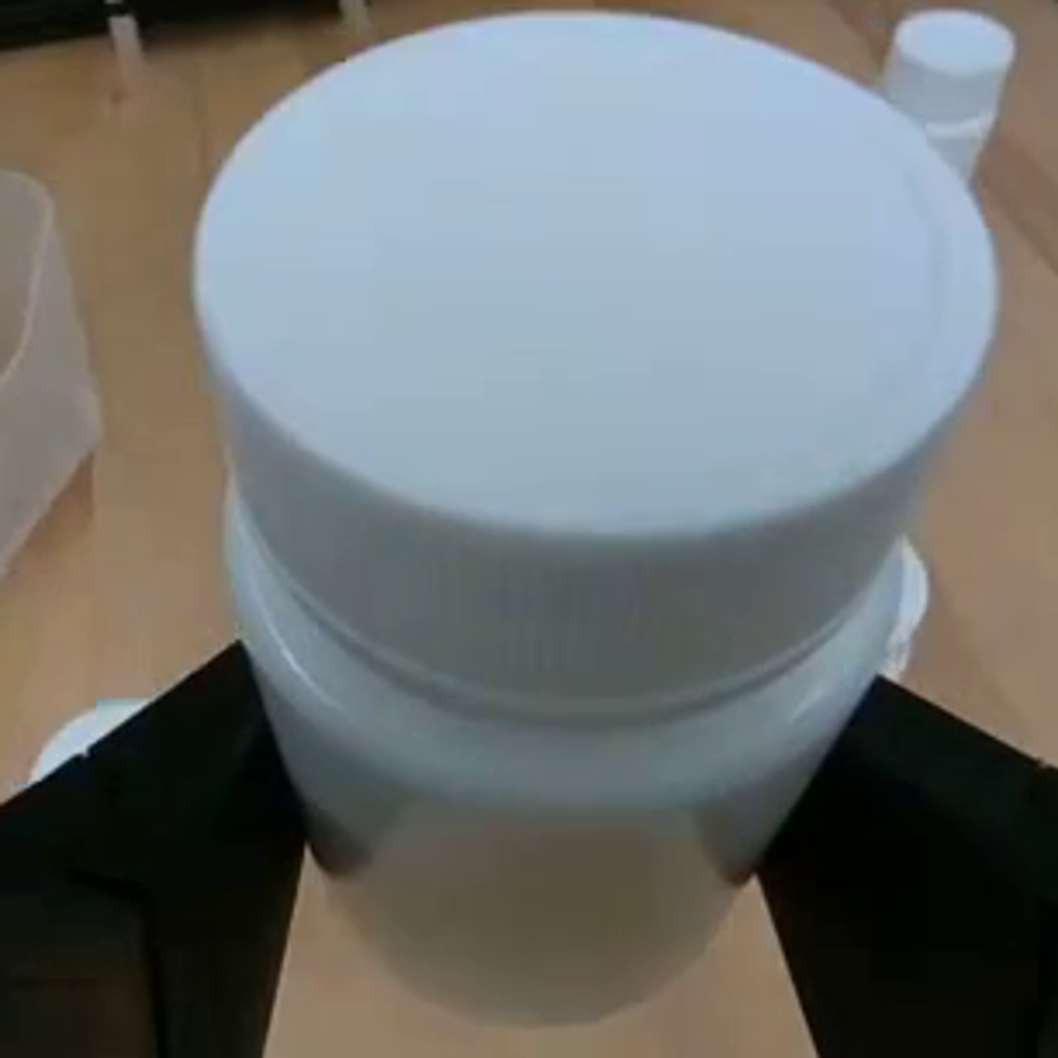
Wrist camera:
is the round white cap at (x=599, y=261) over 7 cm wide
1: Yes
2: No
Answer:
2
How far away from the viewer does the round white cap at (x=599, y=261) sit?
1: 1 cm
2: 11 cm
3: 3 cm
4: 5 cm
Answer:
4
